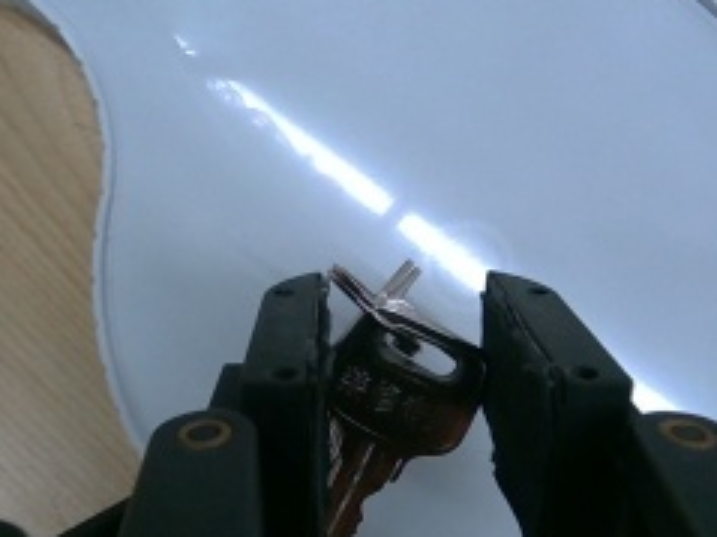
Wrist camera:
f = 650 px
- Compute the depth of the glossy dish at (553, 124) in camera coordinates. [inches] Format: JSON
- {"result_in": 6.1}
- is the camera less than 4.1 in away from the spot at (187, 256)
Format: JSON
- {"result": false}
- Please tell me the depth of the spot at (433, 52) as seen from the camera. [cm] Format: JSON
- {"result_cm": 15.6}
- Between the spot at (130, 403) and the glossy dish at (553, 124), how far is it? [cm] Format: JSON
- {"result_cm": 11.7}
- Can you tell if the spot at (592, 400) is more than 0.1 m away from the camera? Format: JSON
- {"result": false}
